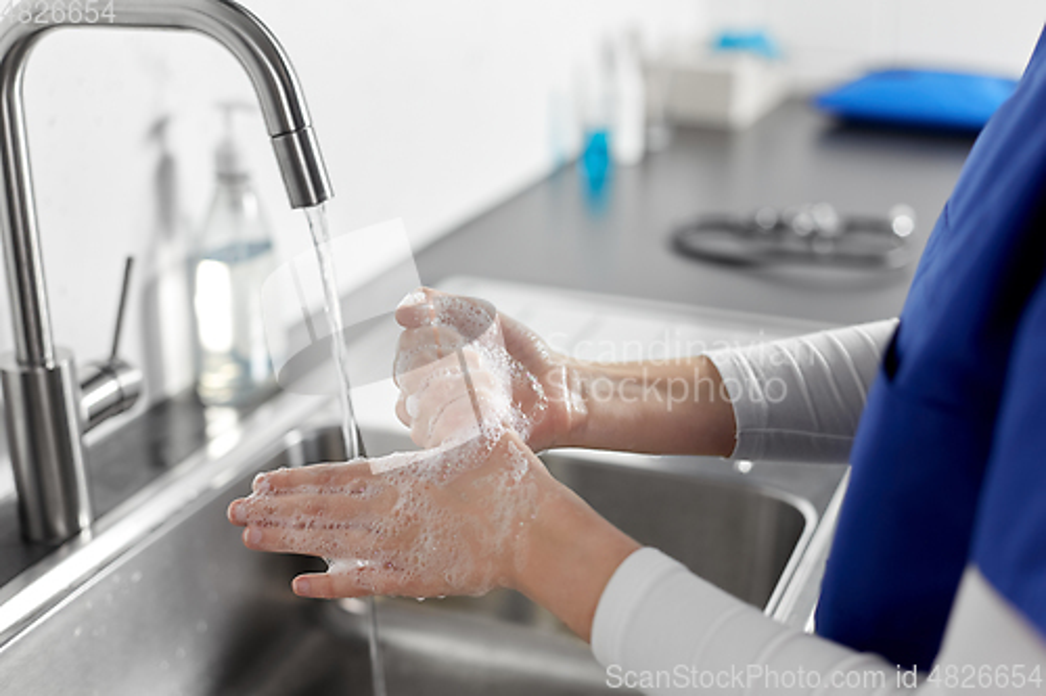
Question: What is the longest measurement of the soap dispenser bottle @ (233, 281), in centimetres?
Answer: 21.0 cm.

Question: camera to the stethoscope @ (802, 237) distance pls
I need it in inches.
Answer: 57.6 in.

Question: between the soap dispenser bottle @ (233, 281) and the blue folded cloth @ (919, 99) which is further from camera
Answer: The blue folded cloth.

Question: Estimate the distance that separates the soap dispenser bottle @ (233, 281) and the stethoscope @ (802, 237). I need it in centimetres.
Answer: 54.0 cm.

